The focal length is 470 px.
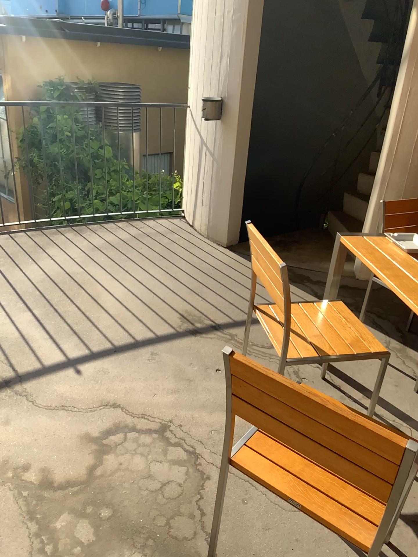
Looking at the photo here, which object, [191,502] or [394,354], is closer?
[191,502]

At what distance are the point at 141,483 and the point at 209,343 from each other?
1001mm

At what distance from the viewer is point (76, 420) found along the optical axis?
2010 millimetres

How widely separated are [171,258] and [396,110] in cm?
187

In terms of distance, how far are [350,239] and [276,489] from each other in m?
1.28

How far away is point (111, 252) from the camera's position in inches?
143

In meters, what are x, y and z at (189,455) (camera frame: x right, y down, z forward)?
(-0.08, 0.72, 1.88)

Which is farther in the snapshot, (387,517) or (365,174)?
(365,174)

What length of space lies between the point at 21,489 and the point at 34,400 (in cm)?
48

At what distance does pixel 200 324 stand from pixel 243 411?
164 cm

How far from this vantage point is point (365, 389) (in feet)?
7.72

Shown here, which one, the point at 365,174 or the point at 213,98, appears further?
the point at 365,174

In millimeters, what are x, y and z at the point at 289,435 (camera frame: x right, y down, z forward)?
(189, 377, 1107)

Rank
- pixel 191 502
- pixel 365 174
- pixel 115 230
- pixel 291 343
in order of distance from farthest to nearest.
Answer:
pixel 365 174, pixel 115 230, pixel 291 343, pixel 191 502

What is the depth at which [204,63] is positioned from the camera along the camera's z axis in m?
3.68

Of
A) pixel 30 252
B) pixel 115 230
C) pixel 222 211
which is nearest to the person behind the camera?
pixel 30 252

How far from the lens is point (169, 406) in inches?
84.0

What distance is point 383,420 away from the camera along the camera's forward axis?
2.04 metres

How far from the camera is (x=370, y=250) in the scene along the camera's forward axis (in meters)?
2.09

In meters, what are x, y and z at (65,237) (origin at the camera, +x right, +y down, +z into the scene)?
(-1.21, -0.33, 3.89)

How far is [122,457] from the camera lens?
72.8 inches

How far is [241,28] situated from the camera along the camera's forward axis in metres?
3.29

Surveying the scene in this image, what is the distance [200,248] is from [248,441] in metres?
2.52
